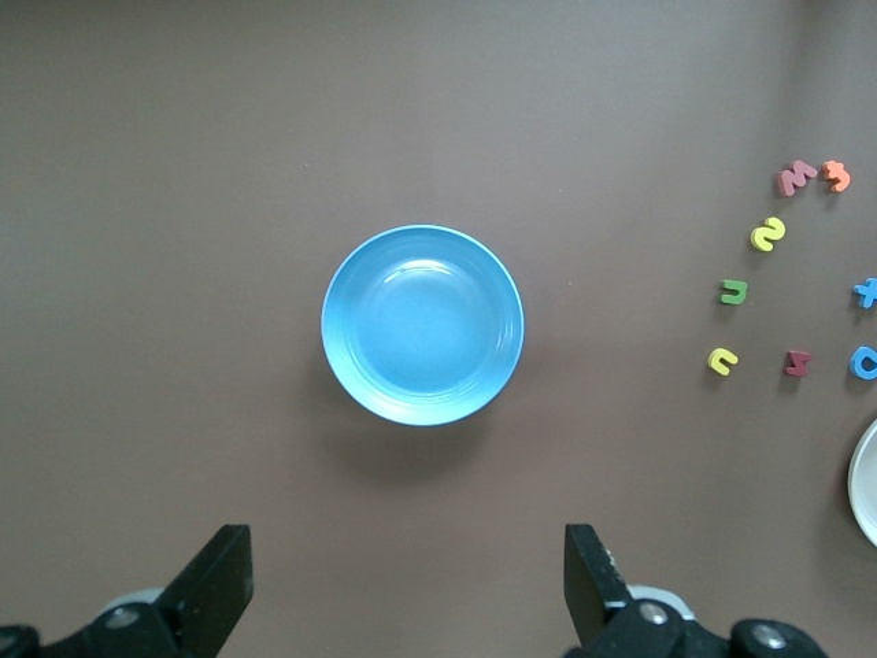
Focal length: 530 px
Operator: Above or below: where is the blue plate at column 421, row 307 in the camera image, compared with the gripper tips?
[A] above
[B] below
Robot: A
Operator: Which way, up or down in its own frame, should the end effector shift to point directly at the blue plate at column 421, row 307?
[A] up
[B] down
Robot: A
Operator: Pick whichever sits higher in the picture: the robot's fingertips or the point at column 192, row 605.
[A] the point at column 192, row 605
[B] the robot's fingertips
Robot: B
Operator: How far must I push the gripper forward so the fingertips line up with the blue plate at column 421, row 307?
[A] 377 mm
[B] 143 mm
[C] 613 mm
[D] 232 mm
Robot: A
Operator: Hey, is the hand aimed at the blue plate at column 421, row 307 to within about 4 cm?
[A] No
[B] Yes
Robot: A
